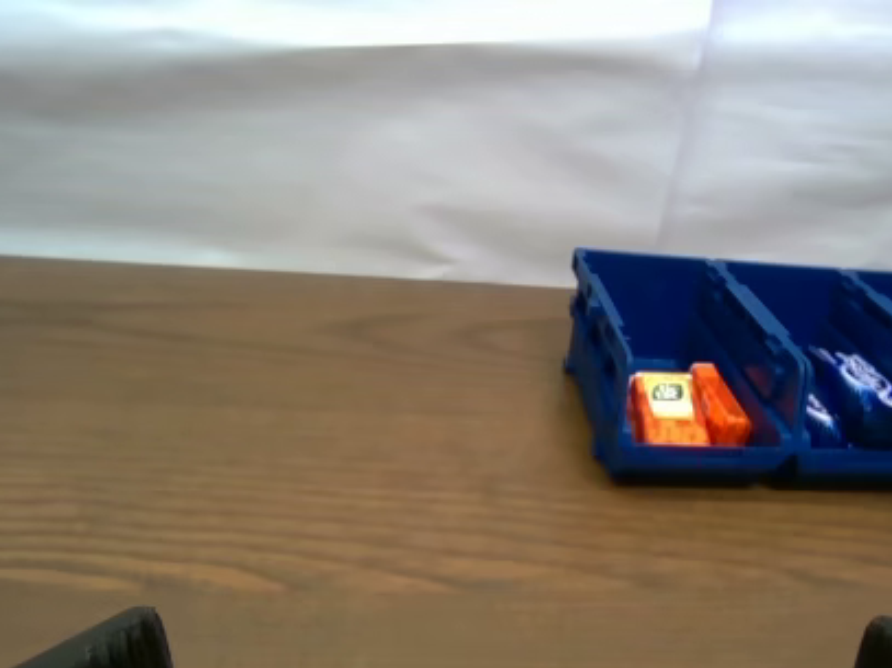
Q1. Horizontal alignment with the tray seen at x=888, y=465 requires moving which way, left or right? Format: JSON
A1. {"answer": "right"}

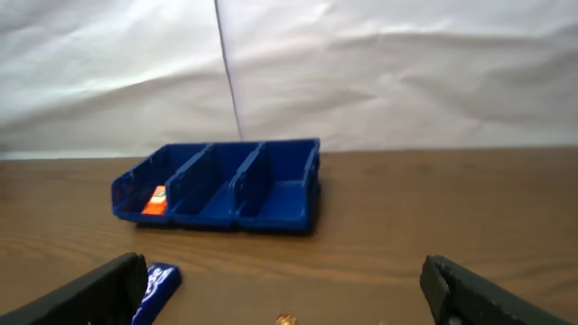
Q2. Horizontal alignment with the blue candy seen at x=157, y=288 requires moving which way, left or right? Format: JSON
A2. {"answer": "left"}

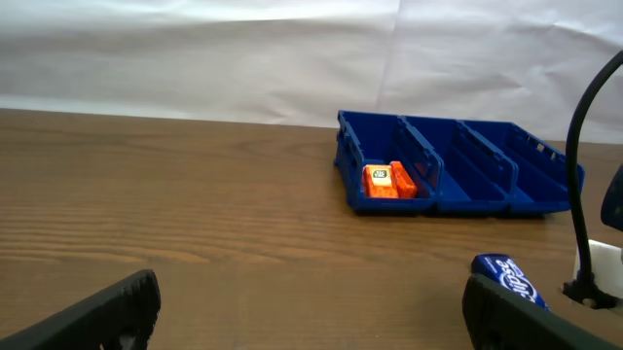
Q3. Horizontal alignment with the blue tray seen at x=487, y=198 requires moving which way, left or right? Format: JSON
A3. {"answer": "right"}

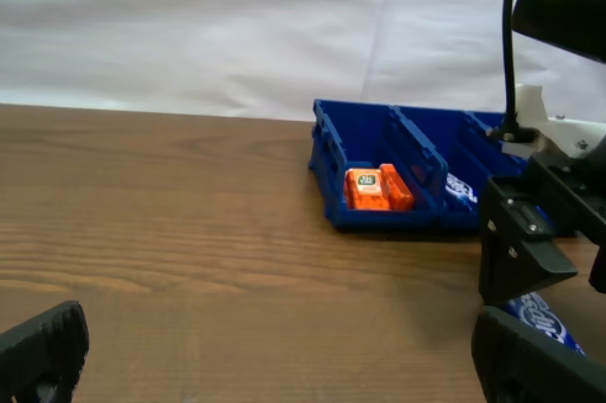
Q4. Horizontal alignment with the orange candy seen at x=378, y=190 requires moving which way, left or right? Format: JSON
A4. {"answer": "right"}

